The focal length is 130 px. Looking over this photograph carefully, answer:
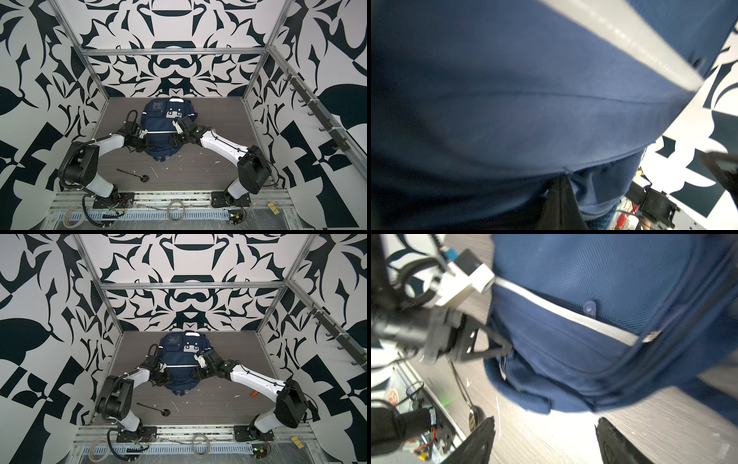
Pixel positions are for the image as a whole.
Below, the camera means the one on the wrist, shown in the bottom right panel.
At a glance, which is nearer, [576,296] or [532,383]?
[576,296]

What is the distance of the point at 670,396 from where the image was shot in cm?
16.5

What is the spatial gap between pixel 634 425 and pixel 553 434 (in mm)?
126

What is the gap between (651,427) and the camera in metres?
0.170

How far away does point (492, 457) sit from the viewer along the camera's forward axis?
10.97 inches

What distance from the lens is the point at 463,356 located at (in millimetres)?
180

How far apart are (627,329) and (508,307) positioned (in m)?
0.166

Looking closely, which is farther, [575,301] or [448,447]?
[448,447]

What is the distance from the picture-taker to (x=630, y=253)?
0.379 feet

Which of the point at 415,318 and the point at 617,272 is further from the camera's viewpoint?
the point at 415,318

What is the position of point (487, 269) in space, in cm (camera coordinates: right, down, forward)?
(-8.6, -10.5, 18.2)

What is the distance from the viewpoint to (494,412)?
11.19 inches

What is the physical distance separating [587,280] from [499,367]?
0.180 meters

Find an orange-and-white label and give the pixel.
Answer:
[392, 395]

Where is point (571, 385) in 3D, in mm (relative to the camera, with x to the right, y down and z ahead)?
(32, 46, 176)

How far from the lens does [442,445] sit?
12.73 inches

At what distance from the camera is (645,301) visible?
0.115 meters

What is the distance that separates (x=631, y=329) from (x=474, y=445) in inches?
5.76
